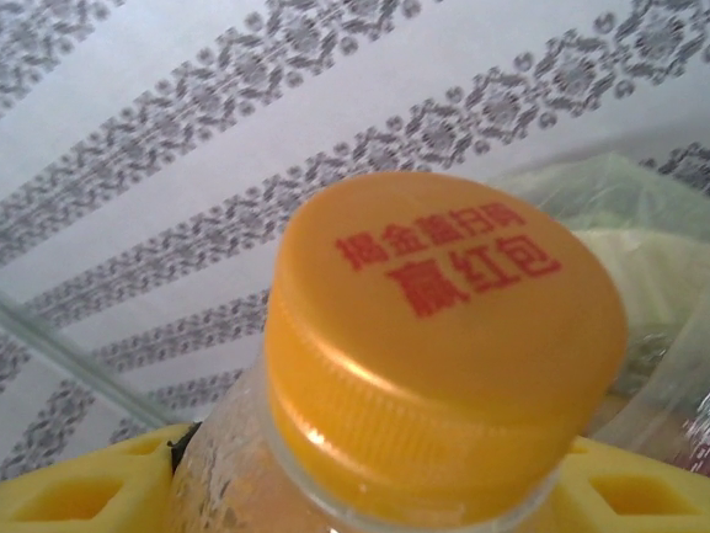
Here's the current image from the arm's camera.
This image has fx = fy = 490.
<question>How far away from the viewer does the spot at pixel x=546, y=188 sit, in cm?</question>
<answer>34.1 centimeters</answer>
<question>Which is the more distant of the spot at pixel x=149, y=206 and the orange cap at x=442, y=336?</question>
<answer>the spot at pixel x=149, y=206</answer>
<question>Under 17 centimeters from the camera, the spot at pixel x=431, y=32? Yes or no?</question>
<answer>no</answer>
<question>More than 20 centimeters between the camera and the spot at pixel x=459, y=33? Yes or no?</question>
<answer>yes</answer>
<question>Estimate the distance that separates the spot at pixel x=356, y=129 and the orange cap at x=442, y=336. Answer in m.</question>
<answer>0.423 meters</answer>
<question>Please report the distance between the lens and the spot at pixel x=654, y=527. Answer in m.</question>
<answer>0.058 meters</answer>
